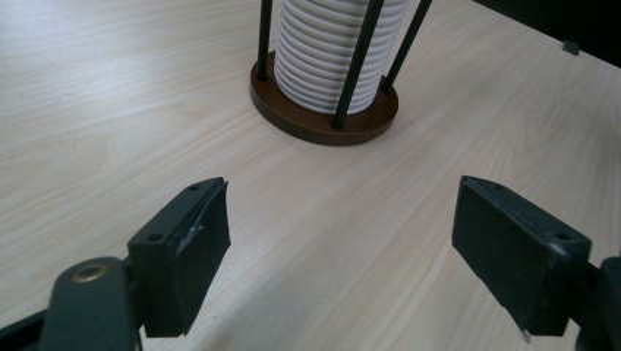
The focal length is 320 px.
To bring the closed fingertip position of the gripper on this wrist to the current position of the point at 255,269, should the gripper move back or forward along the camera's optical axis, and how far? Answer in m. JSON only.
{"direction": "forward", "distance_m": 0.026}

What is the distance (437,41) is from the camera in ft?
1.17

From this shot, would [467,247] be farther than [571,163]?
No

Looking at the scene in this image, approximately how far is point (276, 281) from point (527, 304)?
9.8cm

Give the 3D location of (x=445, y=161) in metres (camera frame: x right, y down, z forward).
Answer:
(0.092, -0.010, 0.217)

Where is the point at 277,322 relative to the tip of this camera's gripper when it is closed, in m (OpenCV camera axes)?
(-0.023, 0.051, 0.013)

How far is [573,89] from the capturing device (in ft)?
1.14

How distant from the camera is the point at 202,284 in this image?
3.06 inches

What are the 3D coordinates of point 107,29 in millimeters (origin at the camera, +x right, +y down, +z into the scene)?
(-152, -109, 235)

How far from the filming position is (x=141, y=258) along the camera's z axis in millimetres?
62

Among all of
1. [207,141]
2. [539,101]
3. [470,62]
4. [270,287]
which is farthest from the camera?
[470,62]

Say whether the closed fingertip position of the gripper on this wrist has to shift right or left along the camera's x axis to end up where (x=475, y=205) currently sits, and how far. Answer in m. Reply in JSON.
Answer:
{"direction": "right", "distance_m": 0.031}

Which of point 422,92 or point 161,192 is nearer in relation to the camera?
point 161,192

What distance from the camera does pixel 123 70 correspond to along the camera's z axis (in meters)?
0.21

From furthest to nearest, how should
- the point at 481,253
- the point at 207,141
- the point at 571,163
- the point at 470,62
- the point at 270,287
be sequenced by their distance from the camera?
the point at 470,62
the point at 571,163
the point at 207,141
the point at 270,287
the point at 481,253

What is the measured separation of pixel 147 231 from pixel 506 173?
0.23 meters

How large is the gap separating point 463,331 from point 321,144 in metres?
0.12

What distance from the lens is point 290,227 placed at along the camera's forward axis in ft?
0.52

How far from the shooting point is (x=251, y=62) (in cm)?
24.7

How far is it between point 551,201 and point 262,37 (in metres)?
0.22

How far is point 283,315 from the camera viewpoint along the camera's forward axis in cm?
12.9

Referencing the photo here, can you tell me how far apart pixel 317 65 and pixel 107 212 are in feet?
0.43

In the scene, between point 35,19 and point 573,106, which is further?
point 573,106

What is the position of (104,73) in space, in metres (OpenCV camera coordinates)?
(-0.132, -0.065, 0.202)

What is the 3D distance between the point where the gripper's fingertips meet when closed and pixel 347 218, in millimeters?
57

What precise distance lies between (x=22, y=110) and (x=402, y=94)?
0.25 m

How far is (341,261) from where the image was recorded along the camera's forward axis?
0.495 ft
